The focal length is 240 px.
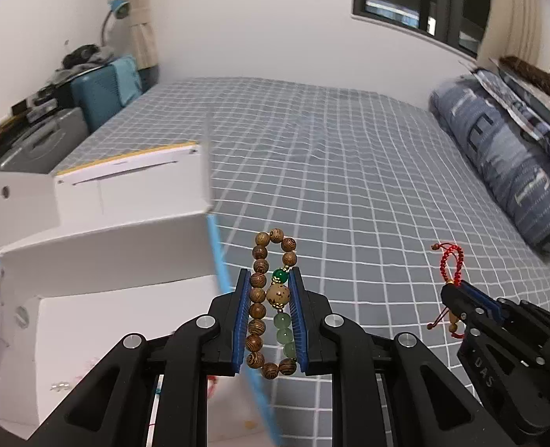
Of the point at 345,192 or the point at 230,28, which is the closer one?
the point at 345,192

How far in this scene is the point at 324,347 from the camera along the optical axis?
67 millimetres

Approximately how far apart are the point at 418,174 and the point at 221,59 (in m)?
0.992

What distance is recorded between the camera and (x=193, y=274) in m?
0.312

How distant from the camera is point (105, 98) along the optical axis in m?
0.736

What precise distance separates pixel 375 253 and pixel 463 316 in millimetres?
254

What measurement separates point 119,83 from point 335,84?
1005 millimetres

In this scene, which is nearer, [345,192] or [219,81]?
[345,192]

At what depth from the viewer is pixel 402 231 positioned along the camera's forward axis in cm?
42.6

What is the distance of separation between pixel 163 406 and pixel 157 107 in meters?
1.035

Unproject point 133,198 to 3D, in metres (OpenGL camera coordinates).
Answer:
(-0.278, 0.048, -0.412)

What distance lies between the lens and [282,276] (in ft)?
0.379

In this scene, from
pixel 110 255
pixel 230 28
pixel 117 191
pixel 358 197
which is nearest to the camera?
pixel 110 255

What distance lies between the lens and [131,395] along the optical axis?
0.136 ft

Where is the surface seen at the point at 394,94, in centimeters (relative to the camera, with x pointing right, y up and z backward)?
(58.6, 61.9, -93.8)

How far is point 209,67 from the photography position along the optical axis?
3.200 feet

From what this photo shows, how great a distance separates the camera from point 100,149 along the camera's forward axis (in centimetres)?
60.9

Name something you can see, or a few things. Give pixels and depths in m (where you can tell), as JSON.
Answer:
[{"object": "open white box", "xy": [94, 276], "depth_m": 0.250}, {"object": "bed", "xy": [348, 181], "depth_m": 0.540}, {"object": "wooden bead bracelet", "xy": [260, 296]}]
